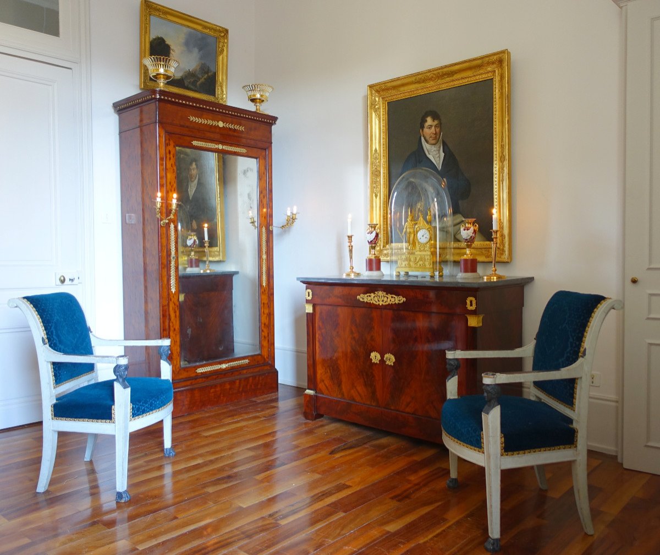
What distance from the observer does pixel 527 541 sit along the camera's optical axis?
219 centimetres

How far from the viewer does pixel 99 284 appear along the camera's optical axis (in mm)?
4090

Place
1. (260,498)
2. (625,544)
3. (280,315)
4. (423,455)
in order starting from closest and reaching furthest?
(625,544) < (260,498) < (423,455) < (280,315)

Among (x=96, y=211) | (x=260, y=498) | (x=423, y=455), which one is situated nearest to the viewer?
(x=260, y=498)

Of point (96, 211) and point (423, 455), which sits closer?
point (423, 455)

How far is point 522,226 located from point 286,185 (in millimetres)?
2259

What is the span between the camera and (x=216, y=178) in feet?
13.8

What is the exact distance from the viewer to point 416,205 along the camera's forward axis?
12.7 ft

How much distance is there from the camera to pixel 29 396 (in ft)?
12.5

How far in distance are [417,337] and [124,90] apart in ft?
9.63

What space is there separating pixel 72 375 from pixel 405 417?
1.86 metres

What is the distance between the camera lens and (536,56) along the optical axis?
134 inches

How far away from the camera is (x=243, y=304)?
439 cm

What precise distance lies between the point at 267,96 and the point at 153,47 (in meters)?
0.97

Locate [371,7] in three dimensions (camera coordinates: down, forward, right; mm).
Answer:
(-2076, 4301, 320)

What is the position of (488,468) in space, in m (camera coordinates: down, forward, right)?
(0.74, 2.17, 0.62)

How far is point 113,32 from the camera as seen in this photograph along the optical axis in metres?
4.22

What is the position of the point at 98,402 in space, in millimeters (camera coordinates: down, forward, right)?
(600, 2689, -1113)

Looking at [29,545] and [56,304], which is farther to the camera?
[56,304]

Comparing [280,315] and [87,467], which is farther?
[280,315]

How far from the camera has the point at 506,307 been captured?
127 inches

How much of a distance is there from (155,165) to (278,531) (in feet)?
8.49

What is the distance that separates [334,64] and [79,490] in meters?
3.58
